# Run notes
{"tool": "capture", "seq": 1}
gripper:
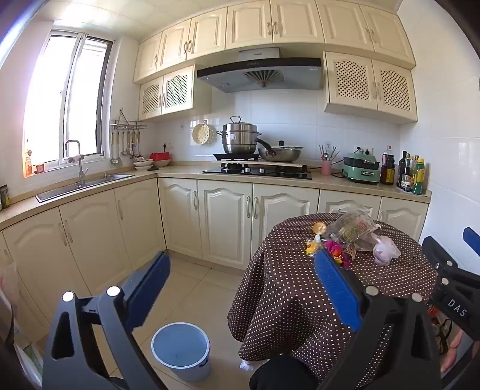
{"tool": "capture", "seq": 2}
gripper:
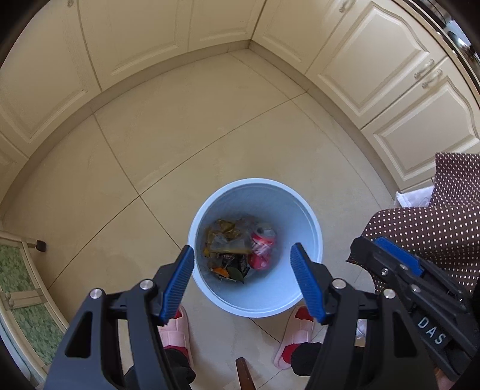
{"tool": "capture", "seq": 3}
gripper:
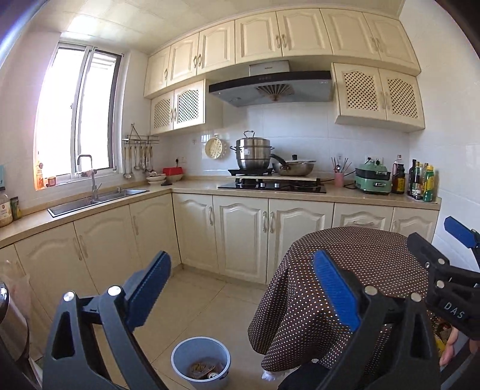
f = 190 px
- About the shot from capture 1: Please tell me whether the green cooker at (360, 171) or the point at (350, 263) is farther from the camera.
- The green cooker at (360, 171)
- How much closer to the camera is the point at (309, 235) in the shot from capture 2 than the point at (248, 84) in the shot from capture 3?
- 74.7 centimeters
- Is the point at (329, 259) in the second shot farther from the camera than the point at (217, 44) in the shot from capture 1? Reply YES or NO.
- NO
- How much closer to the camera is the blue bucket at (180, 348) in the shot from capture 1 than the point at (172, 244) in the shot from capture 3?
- 84.0 centimeters
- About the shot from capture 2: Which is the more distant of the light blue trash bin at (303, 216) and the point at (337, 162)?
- The point at (337, 162)
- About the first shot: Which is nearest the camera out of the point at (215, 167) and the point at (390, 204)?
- The point at (390, 204)
